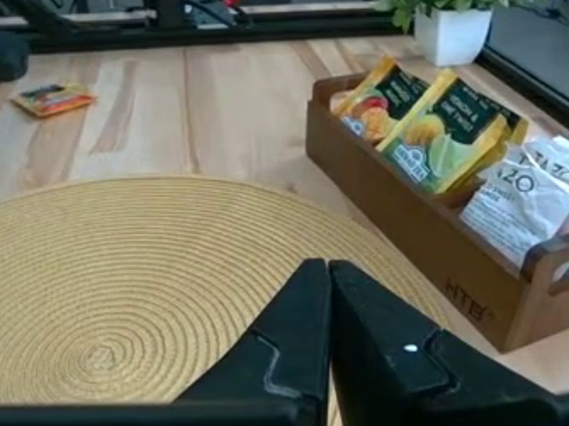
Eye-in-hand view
(1) Picture-wise, does getting the white sachet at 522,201 to the brown wooden tray at 518,306 require moving it down or up? Answer in JSON.
Solution: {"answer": "down"}
(2) With fingers that open to 3cm, is the white sachet too wide for the gripper to close around it? Answer in JSON.
Solution: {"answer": true}
(3) hey, quick one: which side does the white sachet need to scoot toward to be centred horizontally in the picture? Answer in JSON.
Solution: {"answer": "left"}
(4) Is it left or right that the brown wooden tray at 518,306 needs to move in order to be horizontally centred in the image? Answer in JSON.
Solution: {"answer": "left"}
